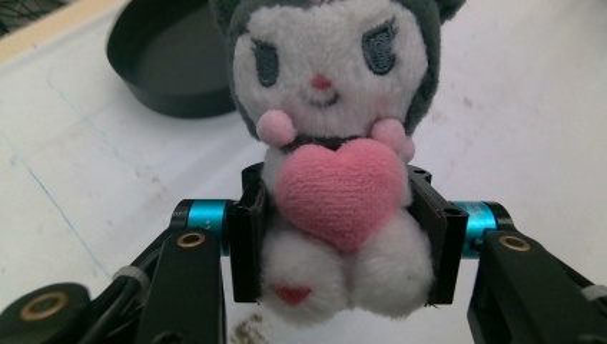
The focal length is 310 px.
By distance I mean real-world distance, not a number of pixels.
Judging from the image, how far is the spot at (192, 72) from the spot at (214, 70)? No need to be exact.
Close to 2 centimetres.
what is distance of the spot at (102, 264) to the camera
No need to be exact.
Estimated at 20 centimetres.
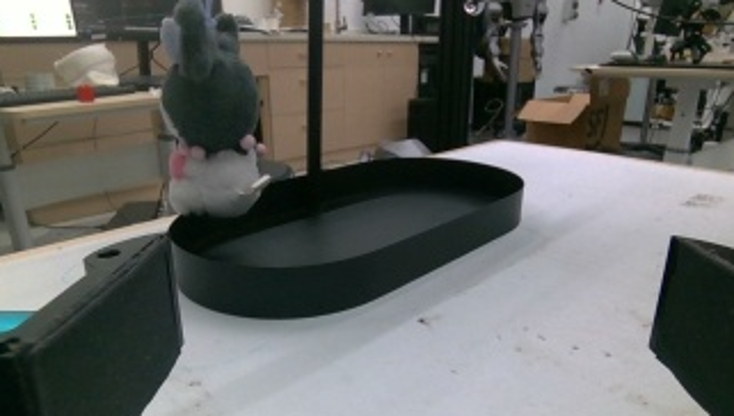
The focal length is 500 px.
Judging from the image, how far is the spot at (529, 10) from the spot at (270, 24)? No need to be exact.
Close to 159 centimetres.
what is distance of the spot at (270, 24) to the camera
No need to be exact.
Estimated at 302 centimetres.
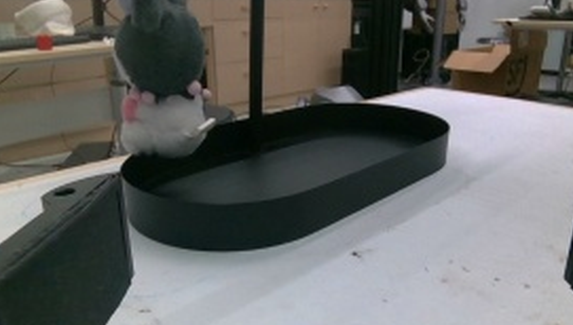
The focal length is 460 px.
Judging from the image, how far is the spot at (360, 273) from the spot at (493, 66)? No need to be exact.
Close to 211 centimetres.
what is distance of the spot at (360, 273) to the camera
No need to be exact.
Estimated at 24 centimetres.
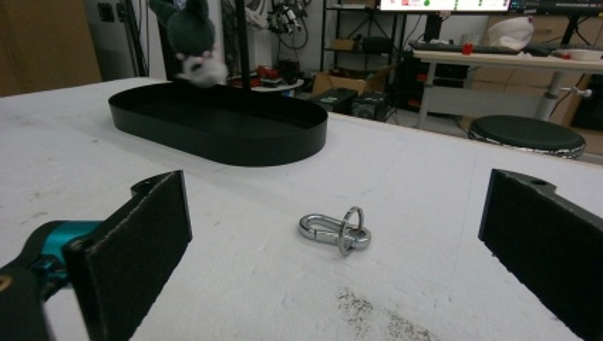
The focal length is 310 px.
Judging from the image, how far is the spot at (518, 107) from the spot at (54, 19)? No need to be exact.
Close to 228 centimetres.
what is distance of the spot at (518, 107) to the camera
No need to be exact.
Estimated at 158 centimetres.
